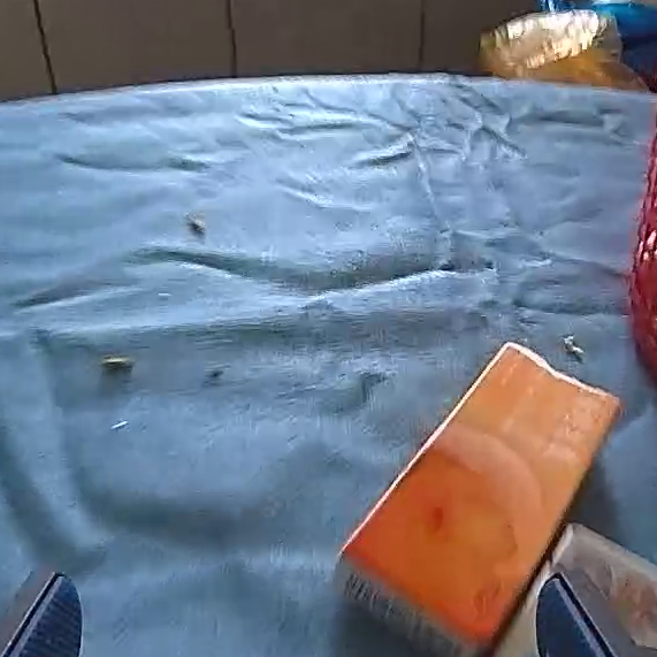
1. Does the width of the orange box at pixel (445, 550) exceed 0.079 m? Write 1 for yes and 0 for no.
0
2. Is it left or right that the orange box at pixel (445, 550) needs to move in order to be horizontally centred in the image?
left
